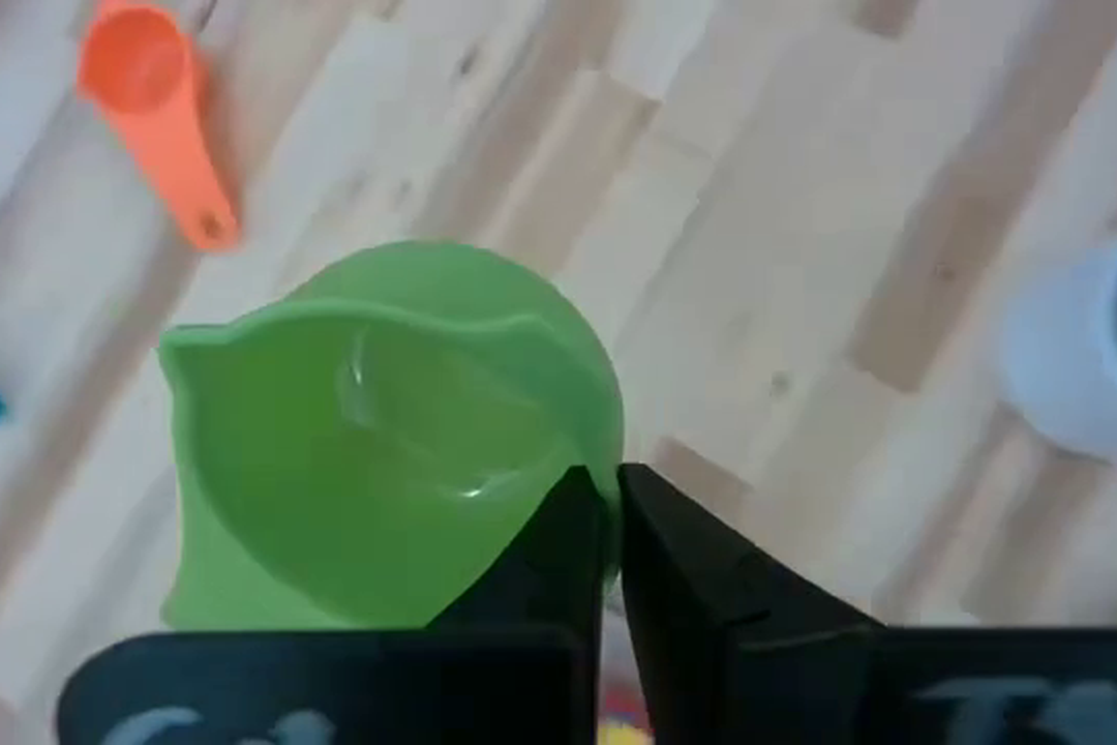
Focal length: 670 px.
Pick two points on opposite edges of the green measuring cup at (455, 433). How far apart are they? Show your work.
Physical size ≈ 7.7 cm
Endpoints: (174, 438), (620, 431)
Size in pixels = √((620 - 174)² + (438 - 431)²) = 446 px
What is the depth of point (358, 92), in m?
0.365
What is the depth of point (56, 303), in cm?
37.5
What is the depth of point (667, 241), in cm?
33.4
